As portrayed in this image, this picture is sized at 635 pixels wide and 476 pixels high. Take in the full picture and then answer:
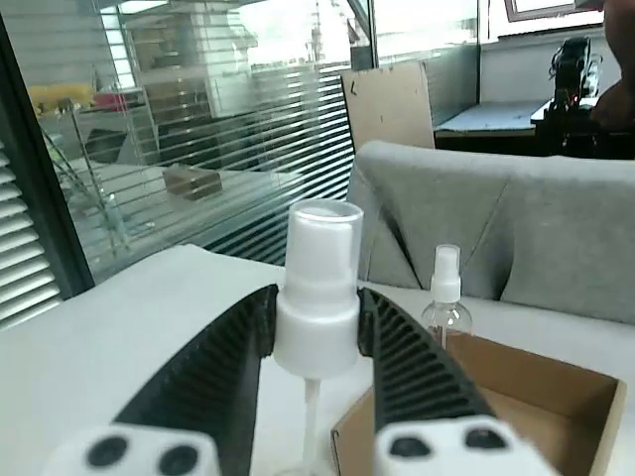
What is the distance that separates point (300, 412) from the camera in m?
0.42

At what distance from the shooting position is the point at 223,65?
0.98 m

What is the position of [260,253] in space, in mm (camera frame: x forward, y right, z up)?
(1099, -127, -56)

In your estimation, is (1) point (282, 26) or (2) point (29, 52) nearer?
(2) point (29, 52)

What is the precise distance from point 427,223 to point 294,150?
692 millimetres

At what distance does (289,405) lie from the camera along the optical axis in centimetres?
42.9

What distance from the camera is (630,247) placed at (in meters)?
0.43

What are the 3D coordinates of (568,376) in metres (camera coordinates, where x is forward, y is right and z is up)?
(0.355, 0.201, -0.115)

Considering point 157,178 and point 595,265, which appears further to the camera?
point 157,178

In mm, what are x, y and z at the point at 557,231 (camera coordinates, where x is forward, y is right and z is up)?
(459, 248, -1)

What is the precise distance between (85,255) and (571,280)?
72.4 cm

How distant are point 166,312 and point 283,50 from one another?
29.76 inches

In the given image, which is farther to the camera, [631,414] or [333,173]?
[333,173]

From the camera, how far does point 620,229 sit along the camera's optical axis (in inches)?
16.89

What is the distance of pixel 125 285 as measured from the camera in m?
0.72

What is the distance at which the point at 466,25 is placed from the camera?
2.06 meters

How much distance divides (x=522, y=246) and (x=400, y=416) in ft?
1.48

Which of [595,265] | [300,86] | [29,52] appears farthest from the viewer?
[300,86]

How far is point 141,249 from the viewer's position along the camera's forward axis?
0.86 meters

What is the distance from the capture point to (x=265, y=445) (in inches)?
15.25

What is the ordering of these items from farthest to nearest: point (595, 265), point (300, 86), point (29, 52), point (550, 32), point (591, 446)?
point (550, 32) → point (300, 86) → point (29, 52) → point (595, 265) → point (591, 446)

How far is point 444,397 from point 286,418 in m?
0.36

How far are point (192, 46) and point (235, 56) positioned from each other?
117 millimetres
